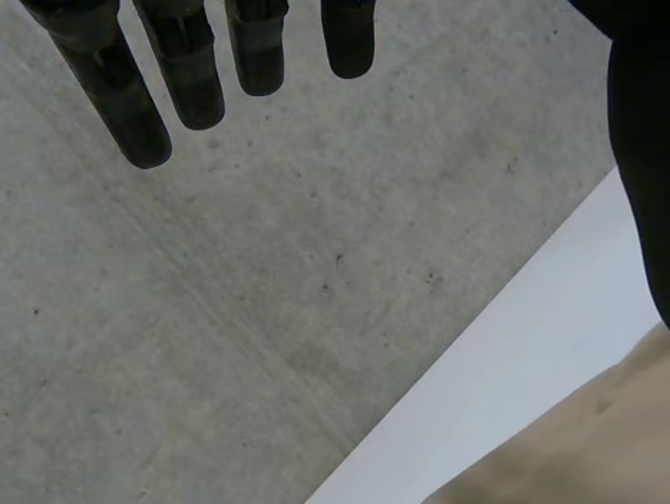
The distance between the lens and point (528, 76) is 31.8 in.
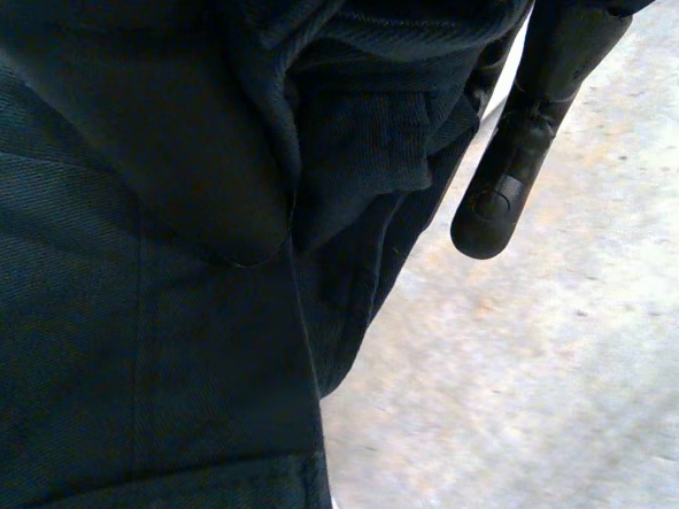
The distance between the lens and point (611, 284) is 26.1 in.
